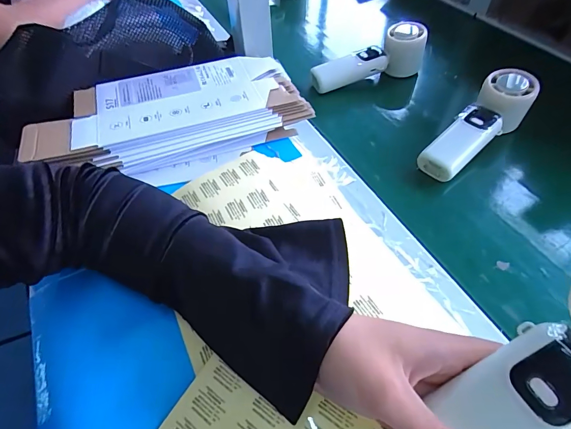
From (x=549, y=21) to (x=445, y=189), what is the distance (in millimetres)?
471

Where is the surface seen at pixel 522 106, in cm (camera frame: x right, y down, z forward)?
(27.2, -12.4, 39.6)

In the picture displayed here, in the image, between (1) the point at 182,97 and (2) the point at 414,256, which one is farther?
(1) the point at 182,97

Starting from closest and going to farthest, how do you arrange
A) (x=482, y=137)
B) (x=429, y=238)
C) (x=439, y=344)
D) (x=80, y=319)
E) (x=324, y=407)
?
(x=439, y=344), (x=324, y=407), (x=80, y=319), (x=429, y=238), (x=482, y=137)

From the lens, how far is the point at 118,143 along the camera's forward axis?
346 millimetres

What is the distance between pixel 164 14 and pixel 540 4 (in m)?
0.63

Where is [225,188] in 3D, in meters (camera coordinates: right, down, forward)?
(-0.060, -0.026, 0.345)

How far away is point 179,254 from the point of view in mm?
235

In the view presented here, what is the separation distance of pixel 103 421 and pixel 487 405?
24.3 centimetres

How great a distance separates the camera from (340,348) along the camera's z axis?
18.3 cm

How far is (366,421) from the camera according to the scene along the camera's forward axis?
0.713ft

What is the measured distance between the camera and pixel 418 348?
0.19 m

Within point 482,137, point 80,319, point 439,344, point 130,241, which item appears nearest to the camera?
point 439,344

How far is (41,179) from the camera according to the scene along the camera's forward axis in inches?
9.74

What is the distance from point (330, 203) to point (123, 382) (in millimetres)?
227

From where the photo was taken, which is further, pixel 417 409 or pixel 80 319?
pixel 80 319

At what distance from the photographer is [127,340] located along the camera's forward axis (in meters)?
0.28

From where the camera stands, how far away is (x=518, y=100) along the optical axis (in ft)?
1.28

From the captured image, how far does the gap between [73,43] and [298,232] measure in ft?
1.16

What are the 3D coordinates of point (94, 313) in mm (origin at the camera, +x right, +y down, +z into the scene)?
(-163, 84, 295)

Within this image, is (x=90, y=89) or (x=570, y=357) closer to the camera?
(x=570, y=357)

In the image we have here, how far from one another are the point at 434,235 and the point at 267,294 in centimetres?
20.8

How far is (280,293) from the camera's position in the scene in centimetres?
20.9
